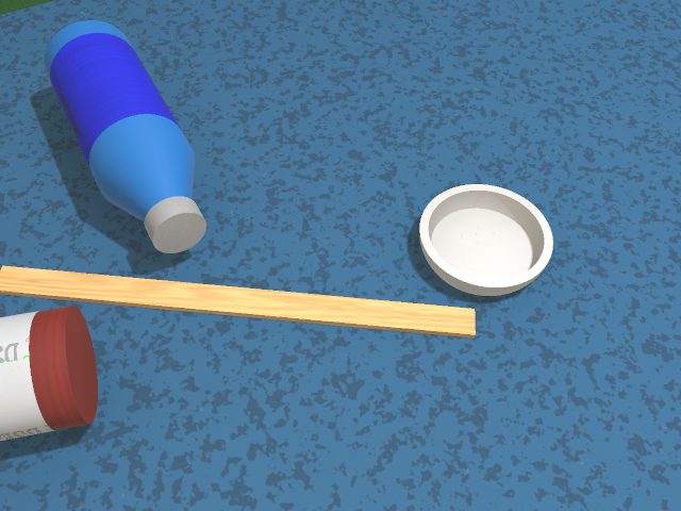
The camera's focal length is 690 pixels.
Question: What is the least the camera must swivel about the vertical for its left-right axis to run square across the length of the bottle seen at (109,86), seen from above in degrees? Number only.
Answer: 30

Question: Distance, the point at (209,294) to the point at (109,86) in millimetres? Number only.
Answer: 135

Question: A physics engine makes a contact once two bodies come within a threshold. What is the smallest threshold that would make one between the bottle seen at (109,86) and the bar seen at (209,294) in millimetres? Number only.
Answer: 16

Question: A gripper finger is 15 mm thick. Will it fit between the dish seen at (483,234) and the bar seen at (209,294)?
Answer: No.

